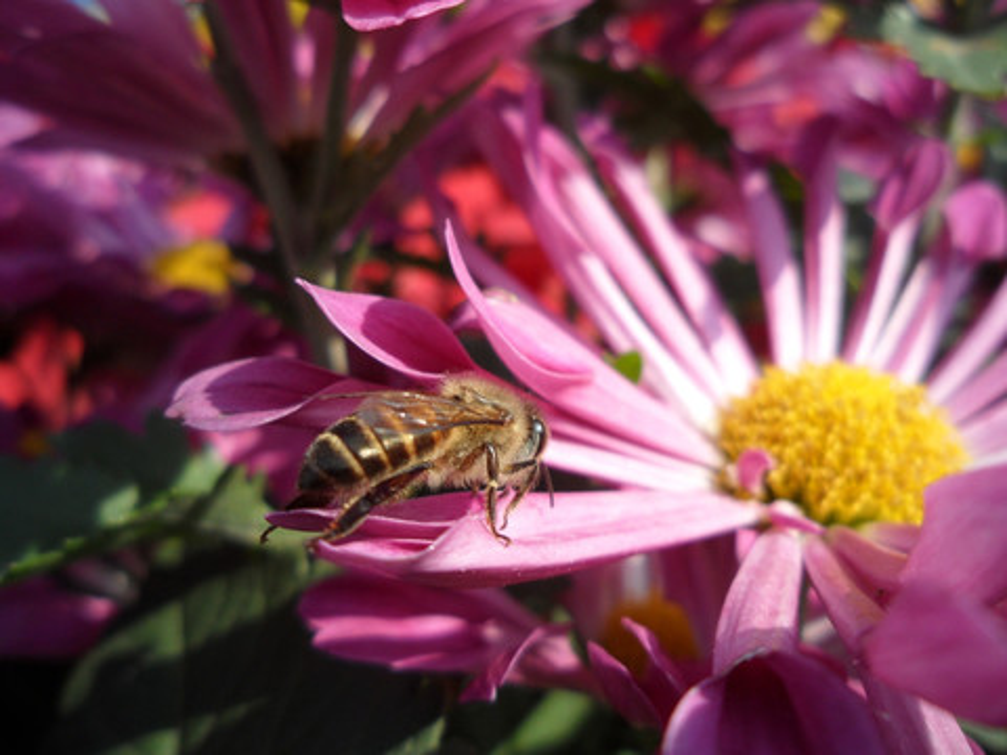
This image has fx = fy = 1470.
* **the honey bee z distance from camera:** 3 in
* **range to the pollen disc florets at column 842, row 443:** 3 in
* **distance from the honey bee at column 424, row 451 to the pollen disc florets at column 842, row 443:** 1 in
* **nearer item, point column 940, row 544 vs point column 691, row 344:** point column 940, row 544
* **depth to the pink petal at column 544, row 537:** 3 in
